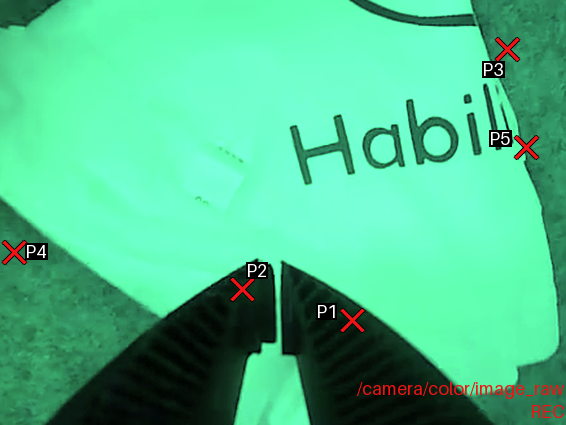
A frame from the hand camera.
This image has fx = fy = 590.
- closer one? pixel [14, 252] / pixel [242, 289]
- pixel [242, 289]
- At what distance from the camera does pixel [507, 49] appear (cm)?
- 19.5 centimeters
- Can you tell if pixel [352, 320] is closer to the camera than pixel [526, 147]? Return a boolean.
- true
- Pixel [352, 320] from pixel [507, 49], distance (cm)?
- 12.8 centimeters
